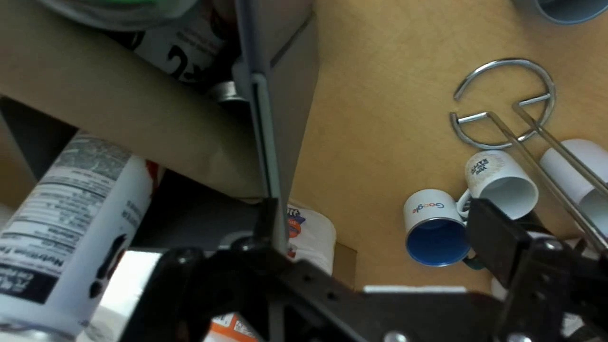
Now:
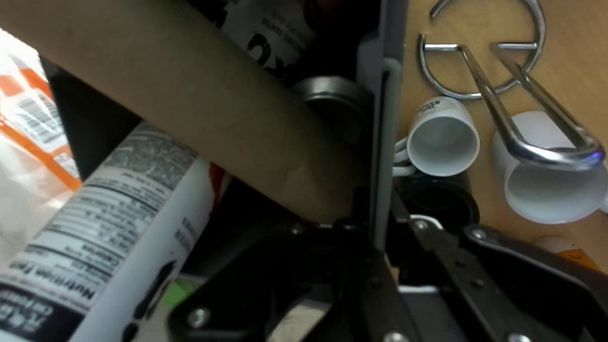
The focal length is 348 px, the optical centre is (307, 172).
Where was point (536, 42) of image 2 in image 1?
[549, 93]
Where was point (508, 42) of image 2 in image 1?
[525, 99]
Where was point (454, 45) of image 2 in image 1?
[483, 114]
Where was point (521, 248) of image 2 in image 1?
on the gripper
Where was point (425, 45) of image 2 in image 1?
[459, 119]
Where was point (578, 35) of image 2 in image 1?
[581, 77]
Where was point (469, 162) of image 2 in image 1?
[532, 204]
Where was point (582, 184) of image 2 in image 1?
out of view
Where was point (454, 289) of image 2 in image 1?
on the gripper
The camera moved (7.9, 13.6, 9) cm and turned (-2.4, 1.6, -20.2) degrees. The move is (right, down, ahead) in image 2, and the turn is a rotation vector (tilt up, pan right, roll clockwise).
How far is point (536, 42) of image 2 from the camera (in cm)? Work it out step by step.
In image 1: (549, 93)
Lens distortion: small
Without the rotation = (549, 93) rotated by (2.4, -1.6, 20.2) degrees = (551, 165)
Disparity in y = 165 − 42 = 123 px
Pixels from centre = 165 − 172 = -7 px
Depth = (focal length × move down − pixels from centre × move ahead) / disparity = (348 × 13.6 − (-7) × 9) / 123 = (4732.8 − (-63)) / 123 = 4795.8 / 123 = 39.0 cm
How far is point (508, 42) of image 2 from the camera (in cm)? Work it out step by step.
In image 1: (525, 99)
Lens distortion: small
Without the rotation = (525, 99) rotated by (2.4, -1.6, 20.2) degrees = (527, 163)
Disparity in y = 163 − 42 = 121 px
Pixels from centre = 163 − 172 = -9 px
Depth = (focal length × move down − pixels from centre × move ahead) / disparity = (348 × 13.6 − (-9) × 9) / 121 = (4732.8 − (-81)) / 121 = 4813.8 / 121 = 39.8 cm
